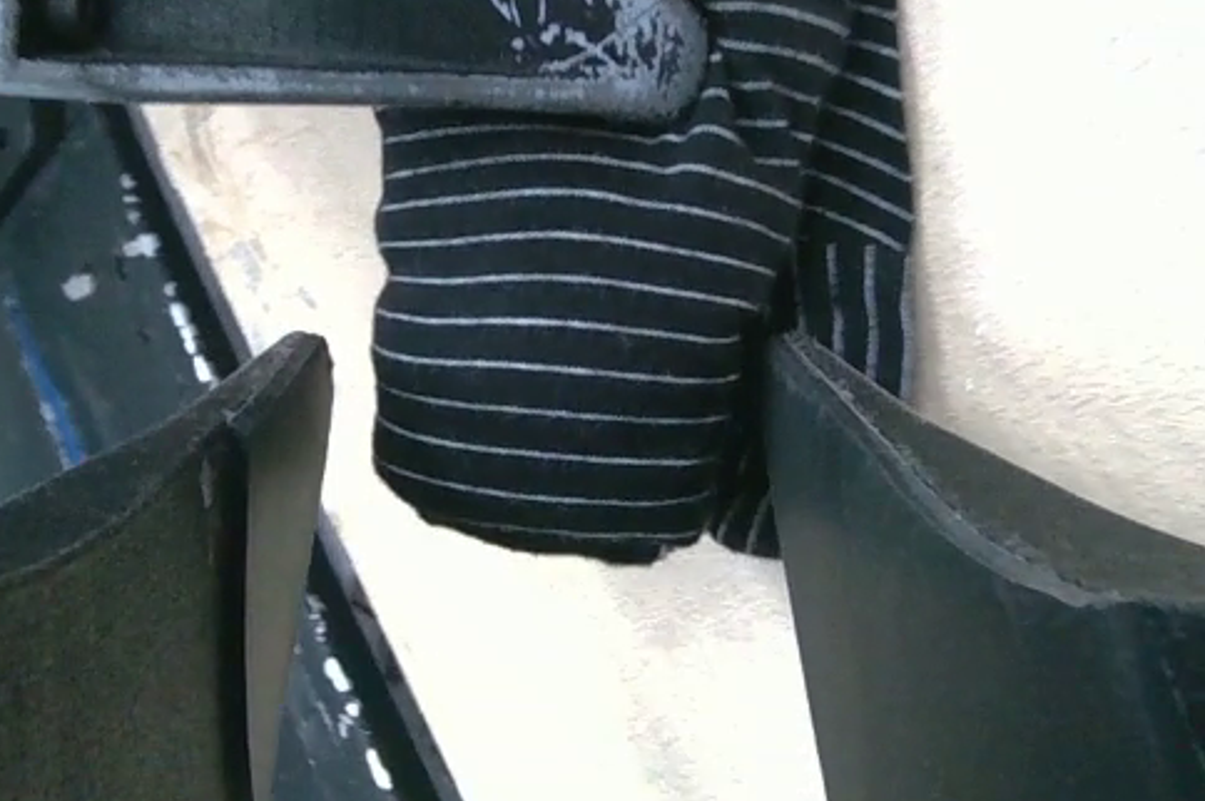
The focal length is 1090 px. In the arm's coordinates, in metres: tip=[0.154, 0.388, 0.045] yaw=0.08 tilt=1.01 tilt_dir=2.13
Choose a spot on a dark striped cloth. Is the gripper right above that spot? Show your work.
Dark striped cloth: pixel (606, 252)
Going straight down, the gripper lands at: (546, 354)
Offset right in the image ≈ 0.013 m
Offset up in the image ≈ 0.015 m
Image right, in the arm's axes = (cos(yaw), sin(yaw)) = (cos(0.08), sin(0.08)) = (0.997, 0.080)
Image up, in the arm's axes = (-sin(yaw), cos(yaw)) = (-0.080, 0.997)
Move = offset right · image right + offset up · image up = 0.013 · (0.997, 0.080) + 0.015 · (-0.080, 0.997) = (0.012, 0.016) m
New position = tip + move = (0.154, 0.388) + (0.012, 0.016) = (0.166, 0.404) m
Distance to move = √(0.012² + 0.016²) = 0.02000 m
Lined up (within 0.02 m)? 0.02000 ≥ 0.02, so no
